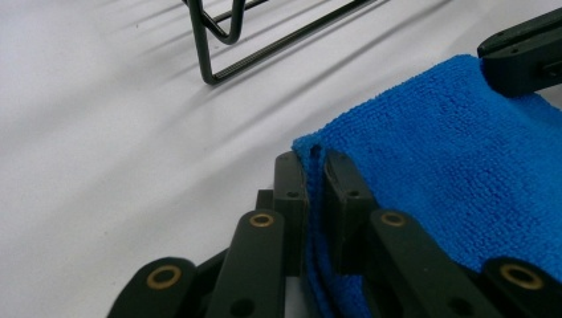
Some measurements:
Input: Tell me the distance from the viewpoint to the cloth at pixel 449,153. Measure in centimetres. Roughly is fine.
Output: The depth is 11 centimetres.
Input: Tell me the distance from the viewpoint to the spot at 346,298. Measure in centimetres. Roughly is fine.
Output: The depth is 8 centimetres.
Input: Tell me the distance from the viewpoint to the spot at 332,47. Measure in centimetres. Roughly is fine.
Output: The depth is 15 centimetres.
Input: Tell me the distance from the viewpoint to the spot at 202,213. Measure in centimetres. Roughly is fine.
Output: The depth is 10 centimetres.
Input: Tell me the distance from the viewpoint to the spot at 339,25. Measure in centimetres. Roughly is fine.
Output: The depth is 16 centimetres.
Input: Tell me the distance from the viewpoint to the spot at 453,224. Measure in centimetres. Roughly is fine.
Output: The depth is 10 centimetres.
